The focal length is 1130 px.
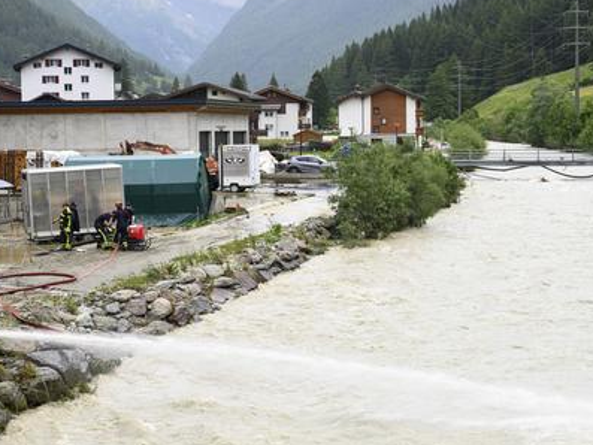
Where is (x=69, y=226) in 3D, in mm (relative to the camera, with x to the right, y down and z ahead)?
(-6743, 114, 33733)

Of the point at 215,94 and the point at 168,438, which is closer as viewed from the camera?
the point at 168,438

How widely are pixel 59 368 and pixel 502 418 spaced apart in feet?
24.3

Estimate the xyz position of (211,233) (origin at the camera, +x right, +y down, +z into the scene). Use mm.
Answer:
(-2915, 387, 38829)

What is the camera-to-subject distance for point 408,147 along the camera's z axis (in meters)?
60.3

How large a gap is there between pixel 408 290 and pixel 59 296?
35.8 feet

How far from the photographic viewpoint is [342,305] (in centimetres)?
2904

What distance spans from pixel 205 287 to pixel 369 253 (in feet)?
42.1

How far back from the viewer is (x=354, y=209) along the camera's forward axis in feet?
145

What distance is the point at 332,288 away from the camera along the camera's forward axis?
31.8m

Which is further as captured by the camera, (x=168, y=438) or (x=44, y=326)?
(x=44, y=326)

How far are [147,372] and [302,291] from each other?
10708 millimetres

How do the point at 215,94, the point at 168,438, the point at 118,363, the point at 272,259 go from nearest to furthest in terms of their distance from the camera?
the point at 168,438, the point at 118,363, the point at 272,259, the point at 215,94

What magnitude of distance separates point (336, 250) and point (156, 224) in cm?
668

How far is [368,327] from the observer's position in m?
26.0

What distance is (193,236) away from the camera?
124 ft

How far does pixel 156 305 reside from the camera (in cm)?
2539

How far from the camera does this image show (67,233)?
33.7m

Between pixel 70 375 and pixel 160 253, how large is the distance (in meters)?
14.0

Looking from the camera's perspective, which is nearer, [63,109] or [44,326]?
[44,326]

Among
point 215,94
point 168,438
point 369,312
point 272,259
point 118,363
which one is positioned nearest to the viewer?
point 168,438

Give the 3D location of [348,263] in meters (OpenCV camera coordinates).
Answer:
(1.74, 1.37, 37.56)

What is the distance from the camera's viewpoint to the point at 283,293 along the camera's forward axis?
3069cm
